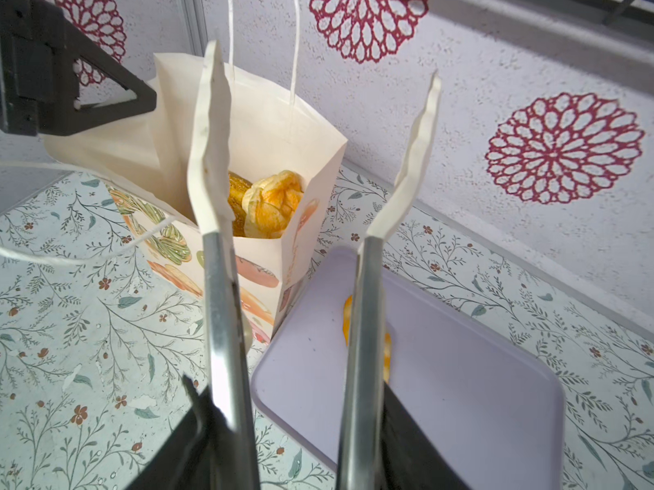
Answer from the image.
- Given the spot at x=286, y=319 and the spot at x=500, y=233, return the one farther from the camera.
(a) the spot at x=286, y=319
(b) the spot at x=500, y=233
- b
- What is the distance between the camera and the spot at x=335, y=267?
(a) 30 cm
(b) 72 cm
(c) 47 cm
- c
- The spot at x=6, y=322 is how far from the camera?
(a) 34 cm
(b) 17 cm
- a
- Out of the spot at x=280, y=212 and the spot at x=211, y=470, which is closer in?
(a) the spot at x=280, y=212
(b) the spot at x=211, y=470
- b
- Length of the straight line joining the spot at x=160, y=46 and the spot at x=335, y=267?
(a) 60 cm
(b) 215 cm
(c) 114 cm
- a
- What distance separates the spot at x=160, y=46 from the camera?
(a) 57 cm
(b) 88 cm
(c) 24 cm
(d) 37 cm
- a
